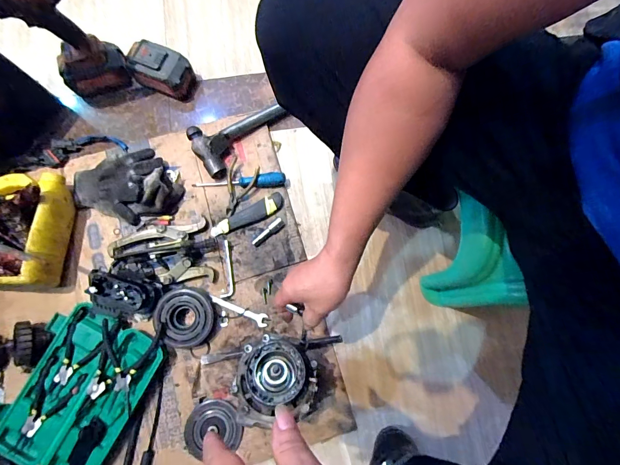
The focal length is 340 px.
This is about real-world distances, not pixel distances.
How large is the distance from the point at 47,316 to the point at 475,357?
0.86m

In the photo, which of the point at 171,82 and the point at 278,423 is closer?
the point at 278,423

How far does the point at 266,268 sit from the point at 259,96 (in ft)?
1.34

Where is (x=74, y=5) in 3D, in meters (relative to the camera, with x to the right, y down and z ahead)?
(-0.565, -0.544, 0.803)

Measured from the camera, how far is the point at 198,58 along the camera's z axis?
80.4 cm

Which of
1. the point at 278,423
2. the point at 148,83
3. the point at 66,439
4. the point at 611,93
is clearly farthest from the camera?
the point at 148,83

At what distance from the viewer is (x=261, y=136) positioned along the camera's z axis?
76.1 centimetres

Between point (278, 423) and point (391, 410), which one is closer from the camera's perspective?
point (278, 423)

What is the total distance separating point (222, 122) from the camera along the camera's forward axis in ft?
2.49

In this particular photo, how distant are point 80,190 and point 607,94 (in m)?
0.86

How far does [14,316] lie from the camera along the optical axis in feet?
2.23

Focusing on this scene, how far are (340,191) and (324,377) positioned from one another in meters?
0.45

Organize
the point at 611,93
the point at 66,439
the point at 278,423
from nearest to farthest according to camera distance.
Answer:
the point at 278,423, the point at 611,93, the point at 66,439

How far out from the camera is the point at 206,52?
31.93 inches

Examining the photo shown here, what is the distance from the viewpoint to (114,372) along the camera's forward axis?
24.87 inches

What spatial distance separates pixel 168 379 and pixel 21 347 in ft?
0.90

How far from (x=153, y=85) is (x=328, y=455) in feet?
2.81

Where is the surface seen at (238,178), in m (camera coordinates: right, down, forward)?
(-0.154, -0.116, 0.725)

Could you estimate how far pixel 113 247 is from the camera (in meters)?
0.68

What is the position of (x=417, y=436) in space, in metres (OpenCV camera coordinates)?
(0.207, 0.391, 0.645)

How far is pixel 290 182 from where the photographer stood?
0.75 m

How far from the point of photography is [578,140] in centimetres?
33.1

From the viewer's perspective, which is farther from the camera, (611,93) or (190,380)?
(190,380)
